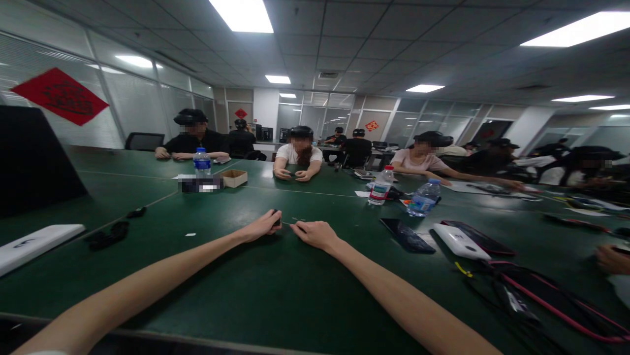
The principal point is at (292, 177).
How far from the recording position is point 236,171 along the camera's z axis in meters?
0.89

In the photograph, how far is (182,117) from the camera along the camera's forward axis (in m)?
1.39

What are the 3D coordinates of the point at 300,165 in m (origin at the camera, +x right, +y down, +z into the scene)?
(0.071, -0.132, 1.340)

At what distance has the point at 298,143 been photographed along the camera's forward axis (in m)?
1.31

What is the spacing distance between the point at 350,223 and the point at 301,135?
971 millimetres

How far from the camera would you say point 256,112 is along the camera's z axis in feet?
21.86

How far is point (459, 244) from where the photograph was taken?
0.44 m

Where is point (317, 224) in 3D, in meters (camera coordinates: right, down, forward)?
(0.065, 0.166, 0.410)

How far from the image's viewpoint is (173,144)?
5.134ft

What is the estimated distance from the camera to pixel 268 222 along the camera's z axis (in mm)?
412

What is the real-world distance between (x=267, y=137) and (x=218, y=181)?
373.8 centimetres

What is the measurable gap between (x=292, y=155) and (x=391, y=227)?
102.2cm

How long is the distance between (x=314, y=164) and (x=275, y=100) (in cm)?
628.1

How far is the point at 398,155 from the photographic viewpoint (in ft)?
4.99

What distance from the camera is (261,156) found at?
375.2 centimetres

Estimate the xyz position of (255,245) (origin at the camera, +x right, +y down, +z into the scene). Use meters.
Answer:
(-0.094, 0.232, 0.402)

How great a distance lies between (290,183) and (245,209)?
0.37 meters

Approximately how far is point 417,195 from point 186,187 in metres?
0.96
